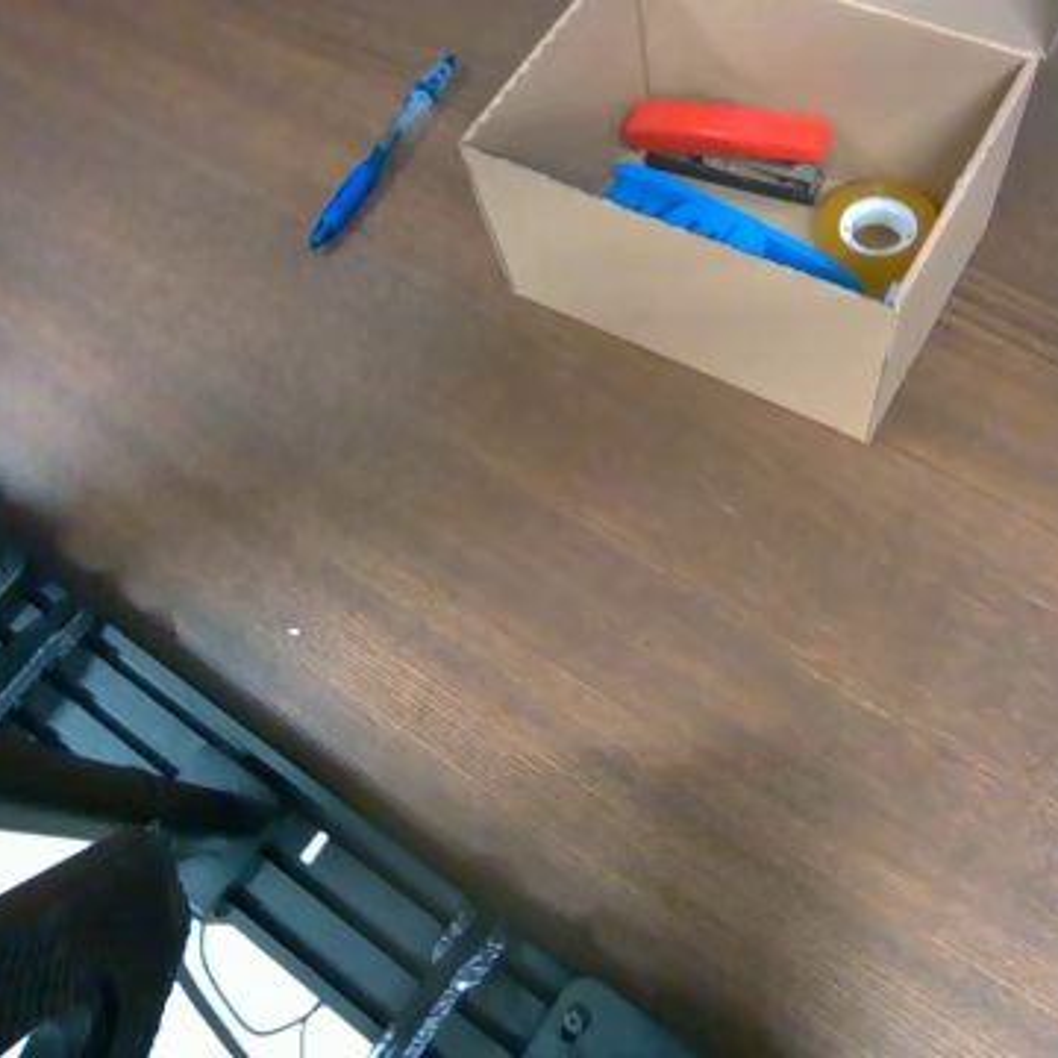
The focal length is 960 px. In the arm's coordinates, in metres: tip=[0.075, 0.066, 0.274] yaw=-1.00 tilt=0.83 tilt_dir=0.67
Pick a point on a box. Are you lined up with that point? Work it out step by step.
Box: pixel (915, 69)
Spot straight below the gripper: (724, 914)
Offset right in the image ≈ 0.093 m
Offset up in the image ≈ 0.332 m
Image right, in the arm's axes = (cos(yaw), sin(yaw)) = (cos(-1.00), sin(-1.00)) = (0.540, -0.841)
Image up, in the arm's axes = (-sin(yaw), cos(yaw)) = (0.841, 0.540)
Move = offset right * image right + offset up * image up = 0.093 * (0.540, -0.841) + 0.332 * (0.841, 0.540) = (0.329, 0.101) m
New position = tip + move = (0.075, 0.066) + (0.329, 0.101) = (0.404, 0.167) m
Length of the move = sqrt(0.329^2 + 0.101^2) = 0.344 m
Lined up (within 0.02 m)? 0.344 >= 0.02, so no
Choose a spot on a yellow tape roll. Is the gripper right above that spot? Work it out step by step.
Yellow tape roll: pixel (874, 218)
Spot straight below the gripper: (724, 914)
Offset right in the image ≈ 0.080 m
Offset up in the image ≈ 0.308 m
Image right, in the arm's axes = (cos(yaw), sin(yaw)) = (cos(-1.00), sin(-1.00)) = (0.540, -0.841)
Image up, in the arm's axes = (-sin(yaw), cos(yaw)) = (0.841, 0.540)
Move = offset right * image right + offset up * image up = 0.080 * (0.540, -0.841) + 0.308 * (0.841, 0.540) = (0.302, 0.099) m
New position = tip + move = (0.075, 0.066) + (0.302, 0.099) = (0.377, 0.165) m
Length of the move = sqrt(0.302^2 + 0.099^2) = 0.318 m
Lined up (within 0.02 m)? 0.318 >= 0.02, so no
